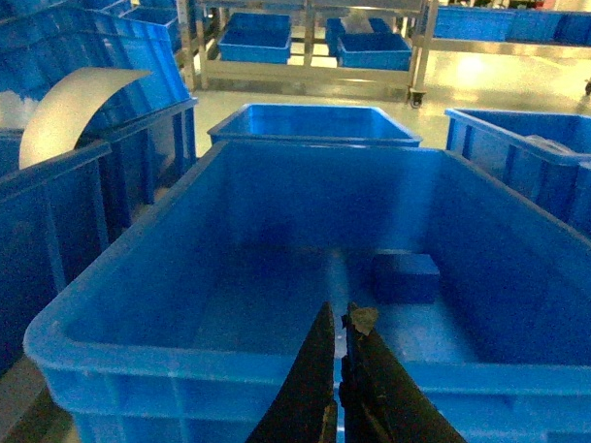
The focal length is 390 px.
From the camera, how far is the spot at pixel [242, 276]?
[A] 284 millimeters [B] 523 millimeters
B

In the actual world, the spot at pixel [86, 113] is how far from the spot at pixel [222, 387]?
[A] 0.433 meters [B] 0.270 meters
A

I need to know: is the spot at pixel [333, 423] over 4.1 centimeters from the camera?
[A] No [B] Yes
B

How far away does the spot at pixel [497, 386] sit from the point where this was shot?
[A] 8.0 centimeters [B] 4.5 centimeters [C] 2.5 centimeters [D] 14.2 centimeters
D

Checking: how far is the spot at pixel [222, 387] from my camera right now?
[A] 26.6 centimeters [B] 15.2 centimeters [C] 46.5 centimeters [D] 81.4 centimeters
B

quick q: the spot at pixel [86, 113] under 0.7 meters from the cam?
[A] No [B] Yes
B

